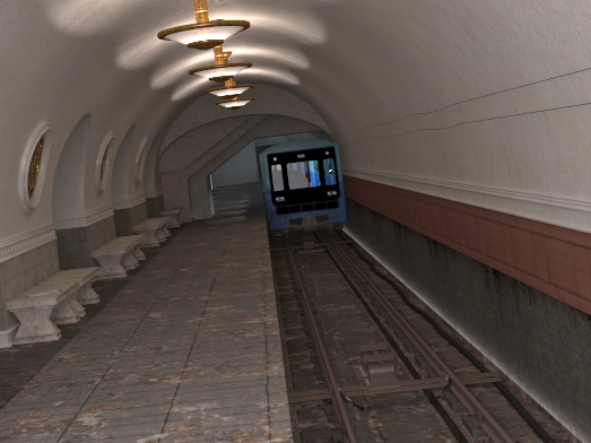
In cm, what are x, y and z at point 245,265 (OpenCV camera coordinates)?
(-86, 75, 1737)

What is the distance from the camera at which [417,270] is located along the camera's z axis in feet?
59.6

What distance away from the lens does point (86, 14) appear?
10.9 m

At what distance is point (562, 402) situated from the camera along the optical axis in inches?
388

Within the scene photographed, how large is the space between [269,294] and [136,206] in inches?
460

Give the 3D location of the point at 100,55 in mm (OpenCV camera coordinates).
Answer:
(-2671, -2266, 13449)

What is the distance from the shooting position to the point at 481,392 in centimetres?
1143

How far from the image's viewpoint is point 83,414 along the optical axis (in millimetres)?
7876

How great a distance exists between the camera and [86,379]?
9.20 metres

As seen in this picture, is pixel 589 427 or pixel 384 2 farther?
pixel 384 2

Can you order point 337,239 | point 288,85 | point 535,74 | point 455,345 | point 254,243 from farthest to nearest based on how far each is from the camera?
point 337,239 > point 288,85 > point 254,243 > point 455,345 > point 535,74

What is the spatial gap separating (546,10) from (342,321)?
10969 mm

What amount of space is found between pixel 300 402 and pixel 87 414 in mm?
4255

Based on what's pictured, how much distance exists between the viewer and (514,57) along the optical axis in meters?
8.36

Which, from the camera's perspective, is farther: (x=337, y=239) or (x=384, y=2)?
(x=337, y=239)

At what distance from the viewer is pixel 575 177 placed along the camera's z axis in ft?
26.5

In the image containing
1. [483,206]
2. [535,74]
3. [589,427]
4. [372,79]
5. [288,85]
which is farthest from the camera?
[288,85]

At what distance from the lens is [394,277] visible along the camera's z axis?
21.0m

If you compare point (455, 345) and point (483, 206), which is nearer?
point (483, 206)

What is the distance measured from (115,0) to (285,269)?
1432 centimetres

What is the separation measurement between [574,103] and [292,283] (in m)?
14.5

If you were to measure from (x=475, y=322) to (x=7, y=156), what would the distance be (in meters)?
6.40

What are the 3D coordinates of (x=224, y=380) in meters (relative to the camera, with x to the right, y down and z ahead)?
(-0.61, 1.35, 8.59)
